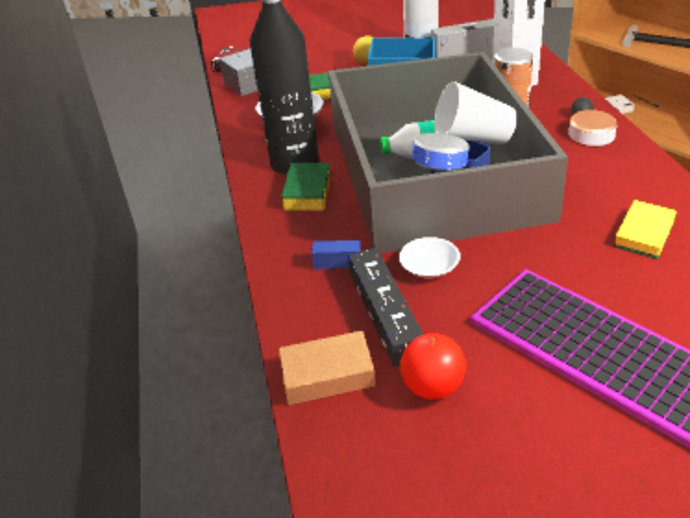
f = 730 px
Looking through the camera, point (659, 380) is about 85 centimetres away.
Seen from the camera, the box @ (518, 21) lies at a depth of 140 centimetres.
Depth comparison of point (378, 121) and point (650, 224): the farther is point (378, 121).
